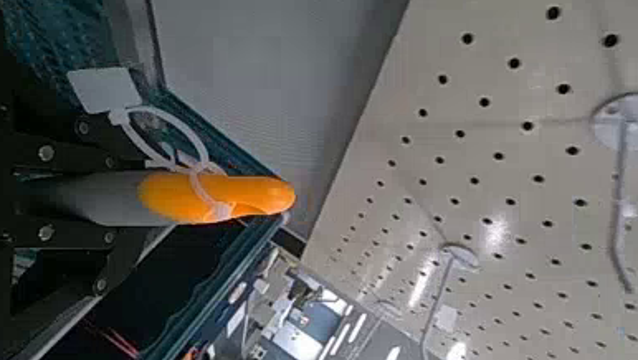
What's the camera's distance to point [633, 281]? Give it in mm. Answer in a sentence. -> In this image, the depth of point [633, 281] is roughly 246 millimeters.
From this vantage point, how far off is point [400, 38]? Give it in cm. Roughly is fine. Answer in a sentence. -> Looking through the camera, point [400, 38] is about 22 centimeters away.
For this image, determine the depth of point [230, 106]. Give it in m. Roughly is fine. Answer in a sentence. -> From the lens, point [230, 106] is about 0.41 meters away.
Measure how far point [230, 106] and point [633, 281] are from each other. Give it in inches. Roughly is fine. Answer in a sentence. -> The segment joining point [230, 106] and point [633, 281] has a length of 15 inches.
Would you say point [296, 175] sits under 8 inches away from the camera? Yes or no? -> no
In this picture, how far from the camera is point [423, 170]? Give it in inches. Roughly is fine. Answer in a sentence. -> From the lens, point [423, 170] is about 11 inches away.
